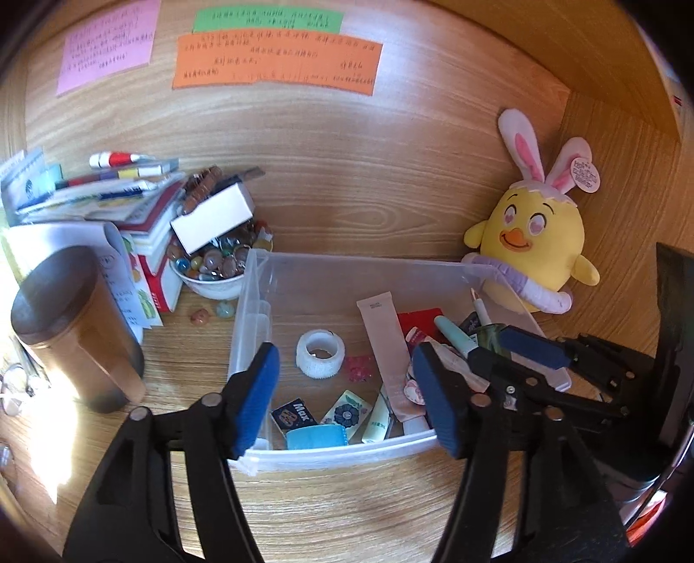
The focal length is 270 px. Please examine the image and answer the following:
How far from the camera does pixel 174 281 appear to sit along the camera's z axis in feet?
0.77

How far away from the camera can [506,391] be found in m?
0.12

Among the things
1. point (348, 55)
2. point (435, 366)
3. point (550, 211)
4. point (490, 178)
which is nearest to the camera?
point (435, 366)

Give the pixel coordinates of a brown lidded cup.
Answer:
(73, 329)

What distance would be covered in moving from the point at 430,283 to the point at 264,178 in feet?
0.69

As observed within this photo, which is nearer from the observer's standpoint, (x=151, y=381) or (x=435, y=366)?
(x=435, y=366)

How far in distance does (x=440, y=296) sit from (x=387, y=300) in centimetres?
6.9

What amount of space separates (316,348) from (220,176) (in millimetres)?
178

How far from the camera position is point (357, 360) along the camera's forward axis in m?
0.23

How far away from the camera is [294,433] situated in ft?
0.45

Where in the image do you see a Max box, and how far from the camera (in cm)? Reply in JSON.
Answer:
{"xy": [292, 415], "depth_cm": 17.7}

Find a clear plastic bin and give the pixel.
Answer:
[254,302]

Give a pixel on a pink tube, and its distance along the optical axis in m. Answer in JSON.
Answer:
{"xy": [386, 345], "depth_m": 0.222}

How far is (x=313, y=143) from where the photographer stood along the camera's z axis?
0.26 m

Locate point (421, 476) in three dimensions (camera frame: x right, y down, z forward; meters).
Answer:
(0.058, 0.153, 0.161)

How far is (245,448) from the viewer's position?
6.8 cm

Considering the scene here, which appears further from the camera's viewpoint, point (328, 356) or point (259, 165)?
point (259, 165)

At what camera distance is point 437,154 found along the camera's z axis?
11.58 inches

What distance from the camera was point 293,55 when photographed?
0.613 feet

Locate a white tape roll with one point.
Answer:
(321, 353)

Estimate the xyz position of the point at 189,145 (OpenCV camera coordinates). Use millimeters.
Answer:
(-167, -144, 220)

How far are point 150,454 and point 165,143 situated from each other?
288 mm
